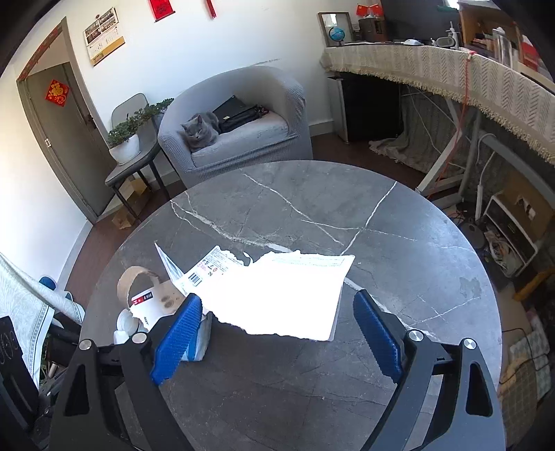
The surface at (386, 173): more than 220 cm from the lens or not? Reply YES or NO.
NO
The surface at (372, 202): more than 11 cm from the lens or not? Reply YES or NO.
YES
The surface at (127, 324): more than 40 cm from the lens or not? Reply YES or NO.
NO
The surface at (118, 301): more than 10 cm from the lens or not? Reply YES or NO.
YES
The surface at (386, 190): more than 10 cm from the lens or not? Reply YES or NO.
YES
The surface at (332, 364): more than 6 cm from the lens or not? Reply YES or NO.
YES
